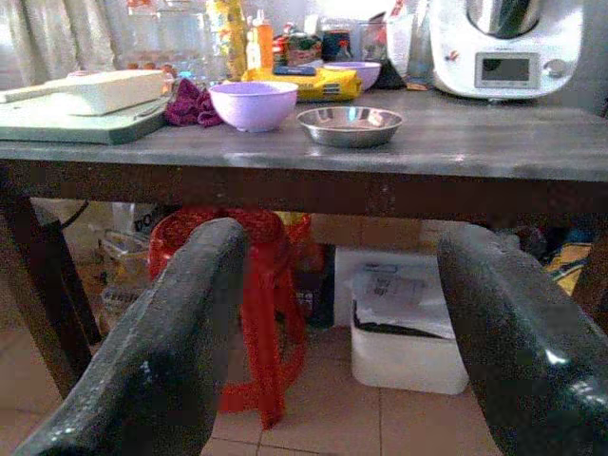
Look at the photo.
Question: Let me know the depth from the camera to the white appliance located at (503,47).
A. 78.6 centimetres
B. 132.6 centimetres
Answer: A

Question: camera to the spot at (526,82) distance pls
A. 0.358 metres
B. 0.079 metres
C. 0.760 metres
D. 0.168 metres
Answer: C

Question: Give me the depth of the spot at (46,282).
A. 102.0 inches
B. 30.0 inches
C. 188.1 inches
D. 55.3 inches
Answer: B

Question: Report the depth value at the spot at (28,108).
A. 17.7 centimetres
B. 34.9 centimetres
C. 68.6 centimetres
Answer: C

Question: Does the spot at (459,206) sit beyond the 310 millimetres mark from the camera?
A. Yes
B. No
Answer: A

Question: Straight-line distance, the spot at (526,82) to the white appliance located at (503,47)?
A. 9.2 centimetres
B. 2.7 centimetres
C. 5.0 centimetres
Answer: A

